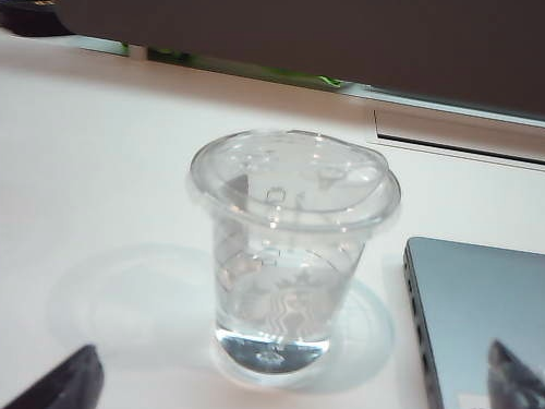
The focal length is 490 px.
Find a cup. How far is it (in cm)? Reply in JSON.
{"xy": [291, 250], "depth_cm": 20.1}
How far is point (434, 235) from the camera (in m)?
0.398
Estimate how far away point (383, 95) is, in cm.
70.4
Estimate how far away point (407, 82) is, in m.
0.659
